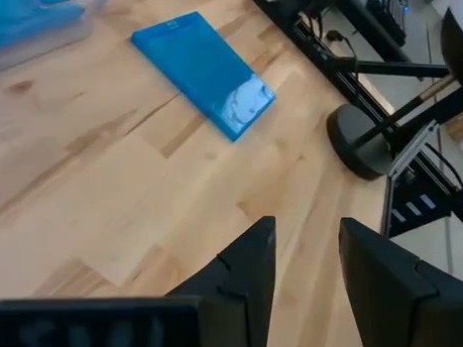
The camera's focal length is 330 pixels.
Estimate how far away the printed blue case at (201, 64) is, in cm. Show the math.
Real span: about 18.1 cm
Endpoints: (161, 23), (256, 119)
Apparent span = sqrt((256 - 161)^2 + (119 - 23)^2) = 135 px
Distance from the camera = focal length * real span / apparent span = 330 * 18.1 / 135 = 44.2 cm
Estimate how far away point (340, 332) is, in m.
0.409
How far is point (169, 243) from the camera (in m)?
0.311
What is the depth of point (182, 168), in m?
0.359
